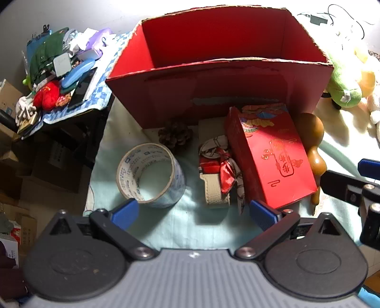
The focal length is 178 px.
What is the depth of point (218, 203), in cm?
21.4
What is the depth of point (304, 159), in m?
0.183
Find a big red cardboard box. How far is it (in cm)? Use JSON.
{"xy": [213, 70], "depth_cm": 18.3}
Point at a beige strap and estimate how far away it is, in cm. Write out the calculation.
Pixel: (215, 189)
Edges: (211, 173), (219, 207)
Size in pixels = sqrt((219 - 211)**2 + (207 - 173)**2) = 35 px
Actual size ~ 4.4 cm
Depth = focal length * actual size / size in pixels = 178 * 4.4 / 35 = 22.4 cm
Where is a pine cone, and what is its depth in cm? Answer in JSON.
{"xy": [175, 134], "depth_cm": 25.7}
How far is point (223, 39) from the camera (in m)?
0.310
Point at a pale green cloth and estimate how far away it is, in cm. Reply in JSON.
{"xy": [190, 225], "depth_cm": 23.6}
